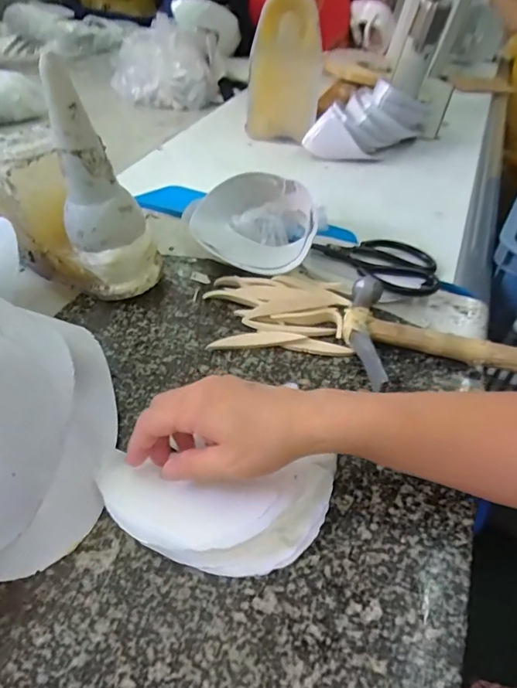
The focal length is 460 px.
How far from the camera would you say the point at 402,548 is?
294mm

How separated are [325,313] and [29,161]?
30.0 centimetres

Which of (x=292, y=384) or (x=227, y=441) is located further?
(x=292, y=384)

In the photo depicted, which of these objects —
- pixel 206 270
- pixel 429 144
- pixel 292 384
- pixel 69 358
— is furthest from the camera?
pixel 429 144

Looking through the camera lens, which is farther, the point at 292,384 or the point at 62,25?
the point at 62,25

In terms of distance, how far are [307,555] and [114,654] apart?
12.0cm

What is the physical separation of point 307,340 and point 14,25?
1.905 meters

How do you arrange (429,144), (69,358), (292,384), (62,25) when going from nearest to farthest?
(69,358) < (292,384) < (429,144) < (62,25)

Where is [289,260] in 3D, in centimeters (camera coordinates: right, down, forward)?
(3.1, -8.2, 45.0)

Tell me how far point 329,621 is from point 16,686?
0.167m

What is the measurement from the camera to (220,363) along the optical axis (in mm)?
397

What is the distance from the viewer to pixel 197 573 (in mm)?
276

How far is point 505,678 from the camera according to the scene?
0.887 meters

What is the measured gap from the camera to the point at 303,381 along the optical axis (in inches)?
15.23

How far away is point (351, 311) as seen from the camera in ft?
1.353

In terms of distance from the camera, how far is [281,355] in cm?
40.7

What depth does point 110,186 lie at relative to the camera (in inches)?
15.50

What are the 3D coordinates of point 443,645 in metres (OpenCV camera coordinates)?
(0.103, 0.169, 0.257)

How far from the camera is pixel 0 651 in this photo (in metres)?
0.244

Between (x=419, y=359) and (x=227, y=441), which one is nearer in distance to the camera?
(x=227, y=441)

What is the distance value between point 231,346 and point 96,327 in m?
0.126

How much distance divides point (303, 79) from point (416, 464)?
72.3 cm

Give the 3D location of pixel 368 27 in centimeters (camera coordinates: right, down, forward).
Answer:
(26.5, -76.2, 110.3)
